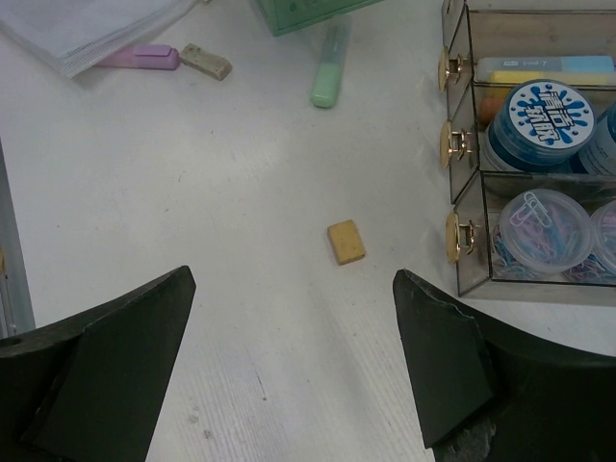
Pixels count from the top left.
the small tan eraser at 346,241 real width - 2.4 cm
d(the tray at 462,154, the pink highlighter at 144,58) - 33.1 cm
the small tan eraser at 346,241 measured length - 3.6 cm
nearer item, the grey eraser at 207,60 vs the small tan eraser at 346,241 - The small tan eraser
